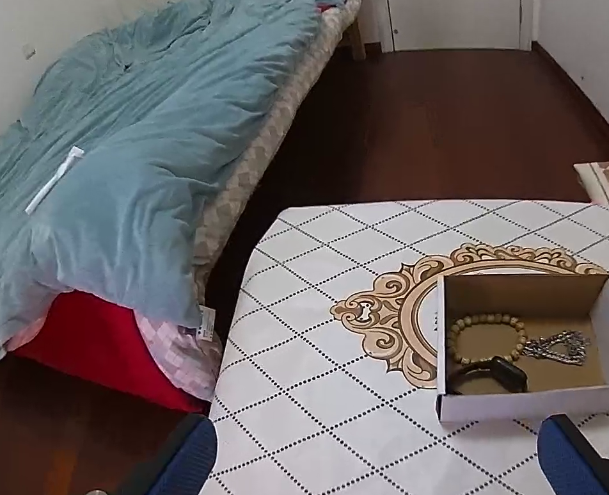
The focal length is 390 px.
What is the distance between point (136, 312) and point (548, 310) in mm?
500

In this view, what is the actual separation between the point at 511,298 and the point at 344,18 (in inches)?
60.87

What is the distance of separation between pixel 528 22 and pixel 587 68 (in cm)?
79.7

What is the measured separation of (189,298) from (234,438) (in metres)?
0.20

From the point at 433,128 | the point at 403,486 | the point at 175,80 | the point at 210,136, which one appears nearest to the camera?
the point at 403,486

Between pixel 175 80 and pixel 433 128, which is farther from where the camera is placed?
pixel 433 128

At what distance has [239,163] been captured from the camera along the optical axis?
0.71 m

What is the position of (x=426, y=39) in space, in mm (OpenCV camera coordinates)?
(681, -1312, 2100)

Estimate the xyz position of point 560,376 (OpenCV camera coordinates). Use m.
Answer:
(0.244, 0.119, 0.302)

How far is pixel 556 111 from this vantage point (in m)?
1.41

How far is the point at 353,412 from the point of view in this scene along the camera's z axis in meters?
0.34

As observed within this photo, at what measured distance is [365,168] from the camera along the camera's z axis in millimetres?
1370

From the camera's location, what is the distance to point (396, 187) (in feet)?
4.12

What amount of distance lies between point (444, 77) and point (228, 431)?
6.404 ft

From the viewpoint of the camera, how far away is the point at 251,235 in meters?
1.26

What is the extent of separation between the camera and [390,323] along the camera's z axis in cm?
40.2

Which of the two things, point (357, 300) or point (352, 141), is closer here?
point (357, 300)

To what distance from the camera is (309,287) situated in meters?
0.47

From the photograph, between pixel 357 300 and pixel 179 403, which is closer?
pixel 357 300

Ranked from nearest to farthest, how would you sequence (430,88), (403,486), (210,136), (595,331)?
(403,486)
(595,331)
(210,136)
(430,88)

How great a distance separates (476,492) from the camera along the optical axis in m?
0.26

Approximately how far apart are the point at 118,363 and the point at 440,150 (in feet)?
4.04

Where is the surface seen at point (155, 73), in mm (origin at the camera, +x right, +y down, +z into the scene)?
(-472, -537, 1066)
